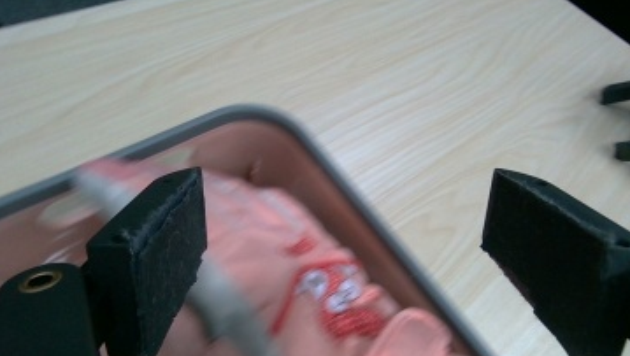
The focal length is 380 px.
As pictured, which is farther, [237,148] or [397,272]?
[237,148]

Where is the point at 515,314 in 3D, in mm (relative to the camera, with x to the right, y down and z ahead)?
(149, 102, 286)

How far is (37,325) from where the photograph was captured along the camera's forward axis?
5.3 centimetres

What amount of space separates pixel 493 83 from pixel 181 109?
333 millimetres

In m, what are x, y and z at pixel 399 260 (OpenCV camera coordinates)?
(0.043, 0.042, 0.195)

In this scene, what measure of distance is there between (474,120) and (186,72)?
0.932ft

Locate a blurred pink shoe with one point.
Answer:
(309,279)

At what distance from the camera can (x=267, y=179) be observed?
0.257 meters

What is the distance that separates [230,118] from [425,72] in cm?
26.4

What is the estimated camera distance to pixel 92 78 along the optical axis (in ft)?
1.030

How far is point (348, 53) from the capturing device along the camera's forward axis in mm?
396

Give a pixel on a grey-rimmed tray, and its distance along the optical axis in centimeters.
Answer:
(327,162), 21.7 centimeters

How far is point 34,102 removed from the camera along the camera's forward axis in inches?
11.50

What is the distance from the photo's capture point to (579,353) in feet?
0.237

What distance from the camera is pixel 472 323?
0.276 m

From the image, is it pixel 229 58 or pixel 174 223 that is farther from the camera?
pixel 229 58

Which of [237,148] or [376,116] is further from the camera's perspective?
[376,116]

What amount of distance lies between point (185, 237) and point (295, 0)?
40.2cm

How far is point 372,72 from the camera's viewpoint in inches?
15.33
